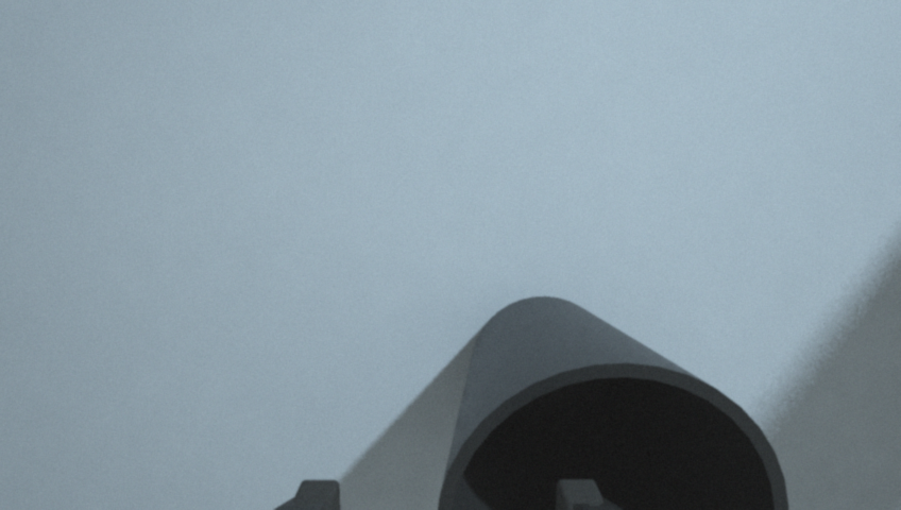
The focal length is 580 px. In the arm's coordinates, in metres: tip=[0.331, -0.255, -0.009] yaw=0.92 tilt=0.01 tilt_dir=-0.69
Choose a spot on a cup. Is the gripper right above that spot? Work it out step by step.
Cup: at (597, 422)
Where the gripper would land: (448, 485)
Gap right in the picture ≈ 0.053 m
Gap up in the picture ≈ -0.028 m (measured parallel to the ground, though from here the point appears above the landing spot)
Picture right, in the arm's axes = (cos(yaw), sin(yaw)) = (cos(0.92), sin(0.92)) = (0.606, 0.796)
Picture up, in the arm's axes = (-sin(yaw), cos(yaw)) = (-0.796, 0.606)
Move = gap right × picture right + gap up × picture up = 0.053 × (0.606, 0.796) + (-0.028) × (-0.796, 0.606) = (0.054, 0.025) m
Goal = tip + move = (0.331, -0.255) + (0.054, 0.025) = (0.385, -0.230) m
Distance to move = √(0.054² + 0.025²) = 0.060 m
Lined up (within 0.02 m)? 0.060 ≥ 0.02, so no
